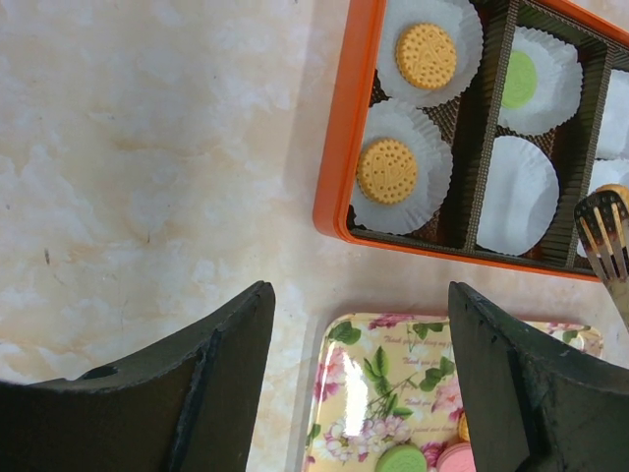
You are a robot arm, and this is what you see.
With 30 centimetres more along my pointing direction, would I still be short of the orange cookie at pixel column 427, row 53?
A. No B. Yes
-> A
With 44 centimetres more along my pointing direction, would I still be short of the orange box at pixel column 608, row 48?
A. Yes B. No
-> B
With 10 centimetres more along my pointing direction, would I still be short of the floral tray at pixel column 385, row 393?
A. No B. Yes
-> A
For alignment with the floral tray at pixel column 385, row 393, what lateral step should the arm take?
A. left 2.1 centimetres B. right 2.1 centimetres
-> B
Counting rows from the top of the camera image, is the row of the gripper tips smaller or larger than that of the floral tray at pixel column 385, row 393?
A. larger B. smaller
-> B
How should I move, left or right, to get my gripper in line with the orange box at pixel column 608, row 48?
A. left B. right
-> B
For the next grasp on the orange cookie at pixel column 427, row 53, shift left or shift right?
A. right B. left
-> A
